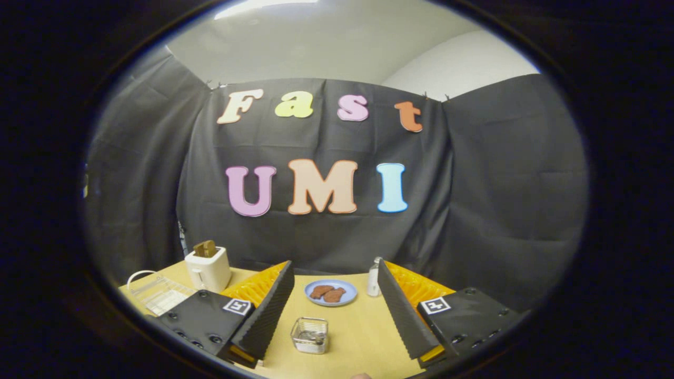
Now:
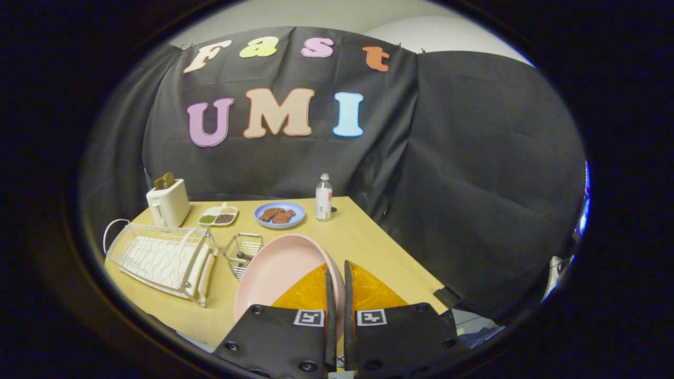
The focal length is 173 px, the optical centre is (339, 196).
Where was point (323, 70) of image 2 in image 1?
[362, 137]
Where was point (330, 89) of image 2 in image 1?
[372, 160]
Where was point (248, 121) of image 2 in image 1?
[293, 196]
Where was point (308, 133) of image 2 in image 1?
[353, 210]
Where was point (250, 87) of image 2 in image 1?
[292, 157]
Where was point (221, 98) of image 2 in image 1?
[262, 166]
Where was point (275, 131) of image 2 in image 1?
[320, 209]
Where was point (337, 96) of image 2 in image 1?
[379, 167]
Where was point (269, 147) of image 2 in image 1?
[313, 222]
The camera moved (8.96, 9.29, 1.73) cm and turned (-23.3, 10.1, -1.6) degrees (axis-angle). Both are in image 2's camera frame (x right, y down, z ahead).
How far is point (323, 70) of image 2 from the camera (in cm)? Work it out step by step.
Same point in image 1: (362, 137)
Lens distortion: too large to triangulate
Estimated depth ≈ 73.3 cm
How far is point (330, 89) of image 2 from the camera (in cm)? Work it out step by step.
Same point in image 1: (372, 160)
Lens distortion: too large to triangulate
Estimated depth ≈ 79.7 cm
